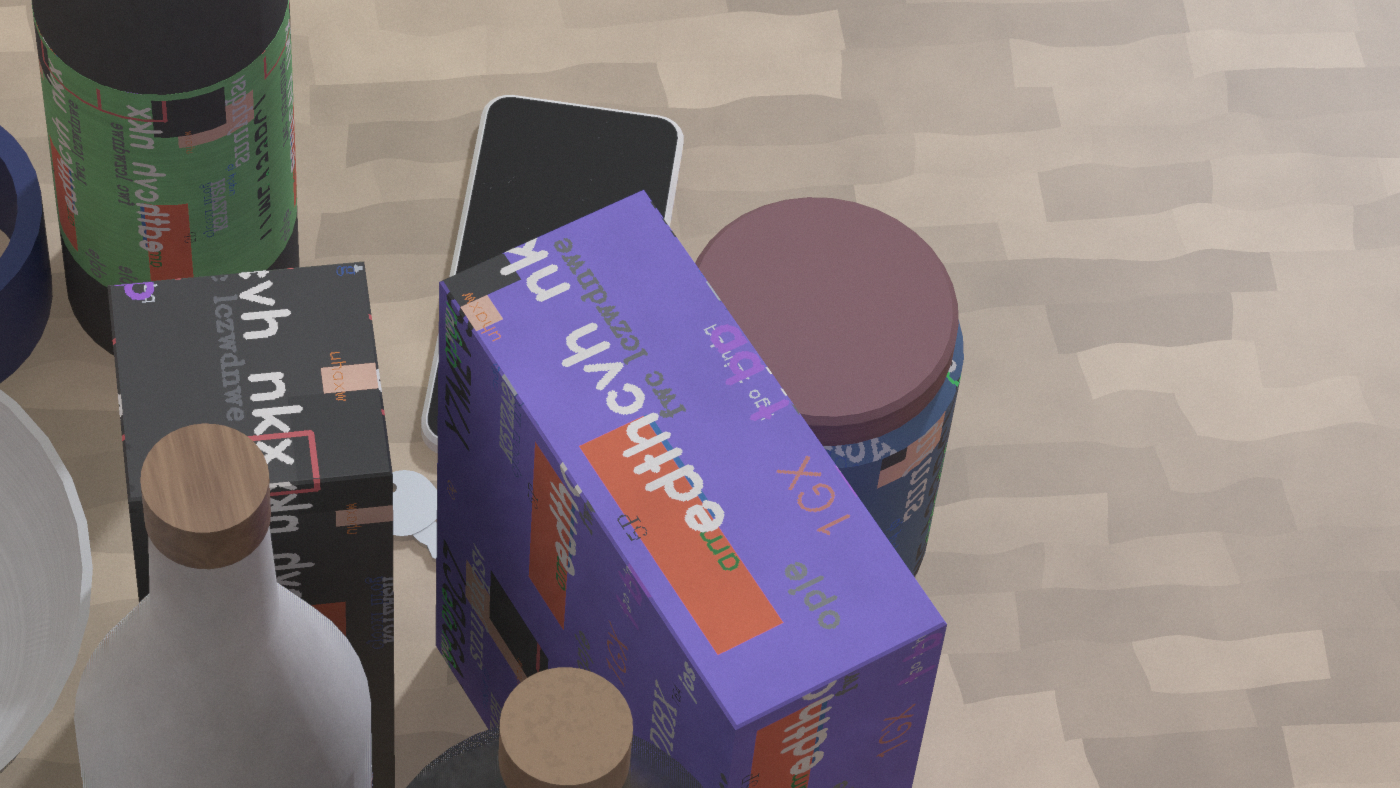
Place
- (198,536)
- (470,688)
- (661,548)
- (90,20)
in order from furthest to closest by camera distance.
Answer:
1. (470,688)
2. (90,20)
3. (661,548)
4. (198,536)

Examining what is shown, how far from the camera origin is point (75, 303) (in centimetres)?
137.0

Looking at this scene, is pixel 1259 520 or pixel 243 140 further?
pixel 1259 520

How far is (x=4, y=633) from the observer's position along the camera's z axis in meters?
1.30

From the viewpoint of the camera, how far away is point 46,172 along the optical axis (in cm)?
140.9

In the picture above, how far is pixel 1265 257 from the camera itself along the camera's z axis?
4.654 feet

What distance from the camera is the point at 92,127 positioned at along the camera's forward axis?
126.6 cm

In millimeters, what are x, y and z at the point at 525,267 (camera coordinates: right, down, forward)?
(-47, -34, 1154)

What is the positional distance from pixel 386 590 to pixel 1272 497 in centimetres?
33.0

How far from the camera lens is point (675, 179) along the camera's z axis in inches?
55.64

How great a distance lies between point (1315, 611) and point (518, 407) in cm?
32.9

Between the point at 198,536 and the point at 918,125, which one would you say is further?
the point at 918,125

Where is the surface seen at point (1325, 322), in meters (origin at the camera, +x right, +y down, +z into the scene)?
(0.207, -0.024, 1.406)

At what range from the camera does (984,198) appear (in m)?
1.43

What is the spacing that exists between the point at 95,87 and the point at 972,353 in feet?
1.02

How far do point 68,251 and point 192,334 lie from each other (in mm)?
208

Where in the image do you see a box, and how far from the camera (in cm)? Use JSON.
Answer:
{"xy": [663, 520], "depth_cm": 111.3}

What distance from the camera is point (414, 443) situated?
1360 mm
